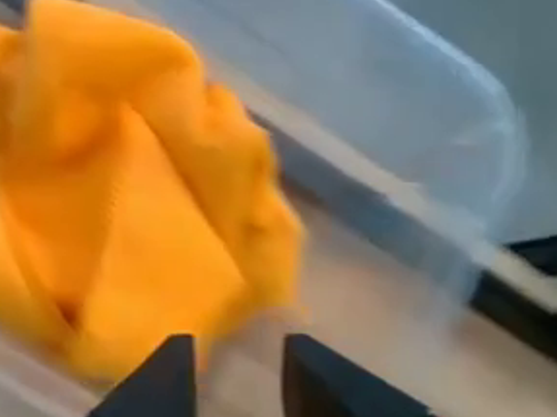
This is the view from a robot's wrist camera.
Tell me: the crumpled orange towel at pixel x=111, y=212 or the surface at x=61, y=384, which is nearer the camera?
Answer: The crumpled orange towel at pixel x=111, y=212 is closest.
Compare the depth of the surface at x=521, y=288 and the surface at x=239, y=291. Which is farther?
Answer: the surface at x=521, y=288
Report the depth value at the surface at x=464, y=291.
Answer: Looks like 0.395 m.
